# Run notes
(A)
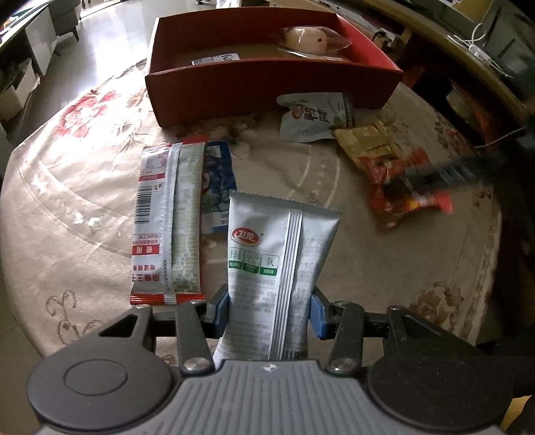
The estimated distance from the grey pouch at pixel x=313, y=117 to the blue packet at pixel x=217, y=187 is 5 inches.
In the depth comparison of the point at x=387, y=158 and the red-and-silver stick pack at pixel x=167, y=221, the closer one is the red-and-silver stick pack at pixel x=167, y=221.
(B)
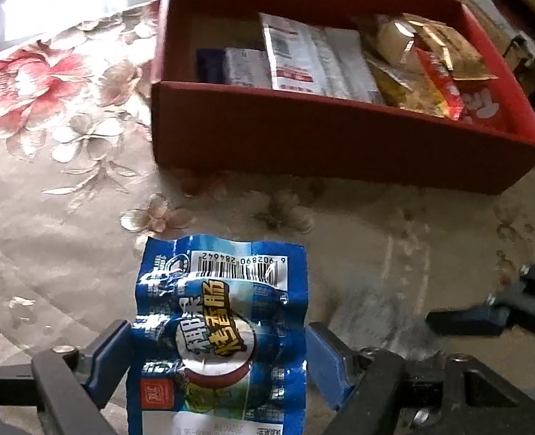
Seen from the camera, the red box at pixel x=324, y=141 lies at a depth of 9 inches.
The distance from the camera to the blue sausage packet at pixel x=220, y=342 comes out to 5 inches.
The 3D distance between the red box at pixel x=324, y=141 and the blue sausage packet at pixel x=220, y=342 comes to 5 inches.
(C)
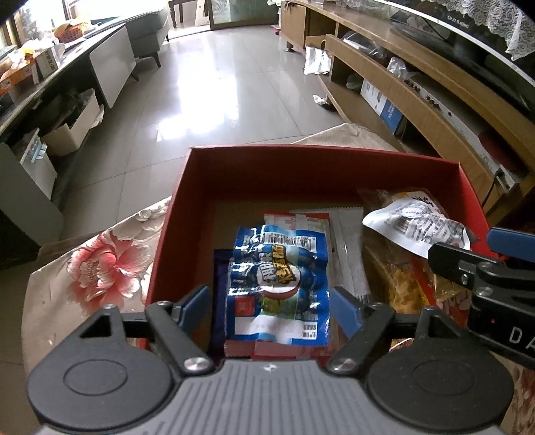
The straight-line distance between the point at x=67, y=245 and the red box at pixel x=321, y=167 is 13 inches.
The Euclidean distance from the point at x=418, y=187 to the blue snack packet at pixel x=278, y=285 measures 7 inches.
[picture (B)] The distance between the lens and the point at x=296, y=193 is 10 inches.
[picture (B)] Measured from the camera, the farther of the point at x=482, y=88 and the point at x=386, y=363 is the point at x=482, y=88.
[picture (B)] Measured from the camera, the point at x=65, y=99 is 10 inches away.
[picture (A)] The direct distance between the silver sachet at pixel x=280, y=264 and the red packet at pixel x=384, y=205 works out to 5 inches.
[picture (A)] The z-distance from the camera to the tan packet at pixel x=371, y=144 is 9 inches.
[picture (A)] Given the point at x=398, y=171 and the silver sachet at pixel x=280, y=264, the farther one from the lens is the point at x=398, y=171.
